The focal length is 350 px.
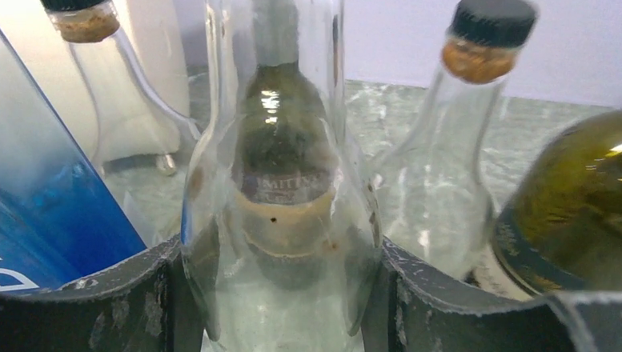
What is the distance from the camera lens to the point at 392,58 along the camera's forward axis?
51.7cm

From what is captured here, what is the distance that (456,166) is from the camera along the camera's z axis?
17.7 cm

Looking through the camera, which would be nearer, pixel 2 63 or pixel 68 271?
pixel 2 63

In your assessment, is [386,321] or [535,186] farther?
[535,186]

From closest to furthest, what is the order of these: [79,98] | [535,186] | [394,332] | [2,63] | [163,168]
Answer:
[394,332] → [2,63] → [535,186] → [79,98] → [163,168]

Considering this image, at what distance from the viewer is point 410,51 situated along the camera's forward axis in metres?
0.505

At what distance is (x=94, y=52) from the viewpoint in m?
0.172

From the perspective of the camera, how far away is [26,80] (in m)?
0.129

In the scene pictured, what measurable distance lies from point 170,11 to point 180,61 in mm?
61

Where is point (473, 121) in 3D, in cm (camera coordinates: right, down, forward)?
(7.3, -2.5, 15.7)

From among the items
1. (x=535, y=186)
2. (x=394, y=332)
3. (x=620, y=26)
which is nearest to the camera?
(x=394, y=332)

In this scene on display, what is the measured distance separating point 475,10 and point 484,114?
45 mm

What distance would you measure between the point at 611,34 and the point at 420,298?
0.552 m

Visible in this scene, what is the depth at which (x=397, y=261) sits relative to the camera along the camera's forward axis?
94 mm

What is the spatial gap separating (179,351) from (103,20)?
0.156 m

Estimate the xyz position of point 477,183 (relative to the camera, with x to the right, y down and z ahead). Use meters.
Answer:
(0.090, 0.004, 0.189)

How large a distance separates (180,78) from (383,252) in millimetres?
419

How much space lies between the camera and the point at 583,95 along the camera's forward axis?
1.634 feet

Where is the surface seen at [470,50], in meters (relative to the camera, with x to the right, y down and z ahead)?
(0.061, -0.048, 0.135)

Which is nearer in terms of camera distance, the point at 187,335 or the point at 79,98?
the point at 187,335

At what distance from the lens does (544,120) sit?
50.1 cm

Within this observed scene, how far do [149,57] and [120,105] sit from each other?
0.096m

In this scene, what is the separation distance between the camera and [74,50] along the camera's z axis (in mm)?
168
